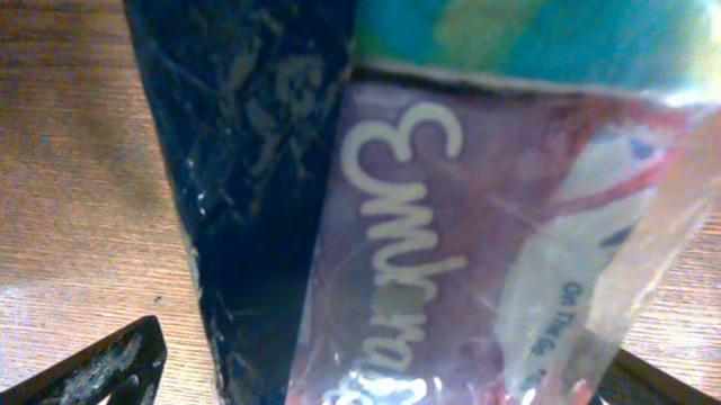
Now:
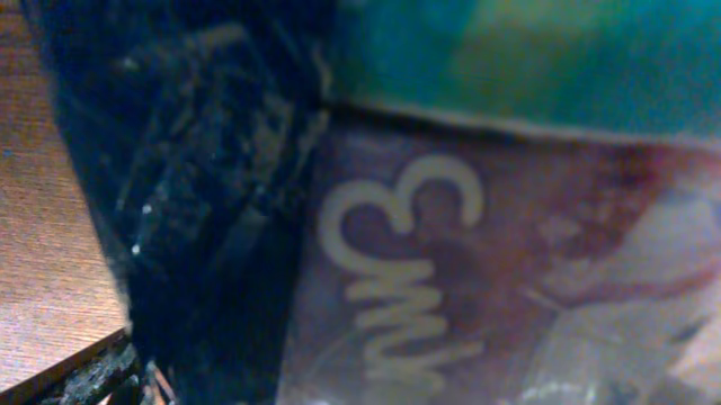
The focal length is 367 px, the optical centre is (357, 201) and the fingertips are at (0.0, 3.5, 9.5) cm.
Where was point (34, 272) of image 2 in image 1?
[62, 251]
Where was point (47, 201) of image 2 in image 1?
[77, 183]
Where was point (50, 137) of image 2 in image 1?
[83, 123]
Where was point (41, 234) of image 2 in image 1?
[70, 214]
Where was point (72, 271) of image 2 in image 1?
[97, 249]
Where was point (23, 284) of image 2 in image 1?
[51, 261]
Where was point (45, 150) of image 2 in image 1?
[78, 134]
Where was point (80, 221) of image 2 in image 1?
[106, 201]
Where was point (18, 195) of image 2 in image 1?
[51, 177]
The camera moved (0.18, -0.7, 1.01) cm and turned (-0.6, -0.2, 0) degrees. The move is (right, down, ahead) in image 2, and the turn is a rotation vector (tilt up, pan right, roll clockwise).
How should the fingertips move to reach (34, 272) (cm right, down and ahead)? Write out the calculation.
Match in image 1: (62, 251)
Lens distortion: small
Without the rotation = (62, 251) rotated by (0.6, 0.2, 0) degrees = (65, 247)
Parallax in x = 65 - 34 = 31 px
Pixels from centre = 65 - 357 = -292 px
Depth = (focal length × move right - pixels from centre × move ahead) / parallax = (367 × 0.18 - (-292) × 1.01) / 31 = (66.06 - (-294.92)) / 31 = 360.98 / 31 = 11.6 cm
Right of the camera = (x - centre x) × depth / focal length = (34 - 357) × 11.6 / 367 = -10.2 cm
Down from the camera = (y - centre y) × depth / focal length = (272 - 201) × 11.6 / 367 = 2.2 cm
Offset = (right, down, depth) - fingertips = (-10.2, 2.2, 11.6) - (0.0, 3.5, 9.5) = (-10.2, -1.3, 2.1) cm
Between the fingers? no
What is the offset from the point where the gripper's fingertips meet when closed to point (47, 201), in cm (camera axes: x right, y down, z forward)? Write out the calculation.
Match in image 1: (77, 183)
Lens distortion: small
Without the rotation = (77, 183) rotated by (0.6, 0.2, 0) degrees = (79, 179)
Parallax in x = 79 - 47 = 32 px
Pixels from centre = 79 - 357 = -278 px
Depth = (focal length × move right - pixels from centre × move ahead) / parallax = (367 × 0.18 - (-278) × 1.01) / 32 = (66.06 - (-280.78)) / 32 = 346.84 / 32 = 10.8 cm
Right of the camera = (x - centre x) × depth / focal length = (47 - 357) × 10.8 / 367 = -9.1 cm
Down from the camera = (y - centre y) × depth / focal length = (201 - 201) × 10.8 / 367 = 0.0 cm
Offset = (right, down, depth) - fingertips = (-9.1, 0.0, 10.8) - (0.0, 3.5, 9.5) = (-9.1, -3.5, 1.3) cm
Between the fingers? no
